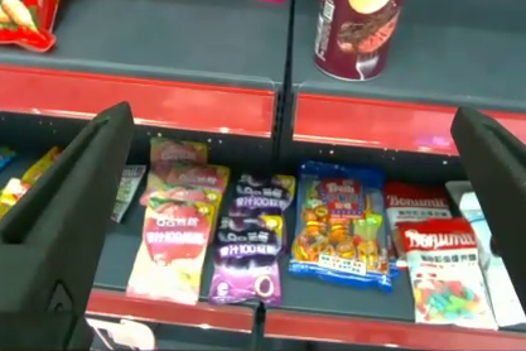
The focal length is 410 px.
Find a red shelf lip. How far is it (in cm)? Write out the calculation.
Position in the image: (196, 106)
Opposite edges: (64, 116), (69, 71)
Size in pixels = √((69 - 64)² + (116 - 71)²) = 45 px
Actual size ≈ 4.0 cm
Depth = focal length · actual size / size in pixels = 410 · 4.0 / 45 = 36.4 cm
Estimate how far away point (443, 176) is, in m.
0.797
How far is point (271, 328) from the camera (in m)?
0.614
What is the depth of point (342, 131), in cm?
33.9
